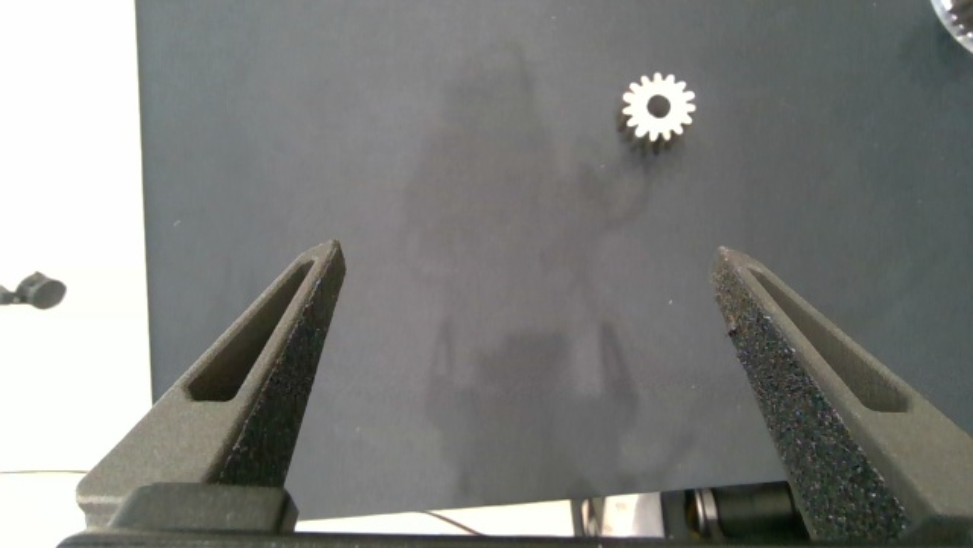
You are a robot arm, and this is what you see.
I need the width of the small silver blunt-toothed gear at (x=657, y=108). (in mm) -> 41 mm
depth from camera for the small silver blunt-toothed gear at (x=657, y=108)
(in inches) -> 12 in
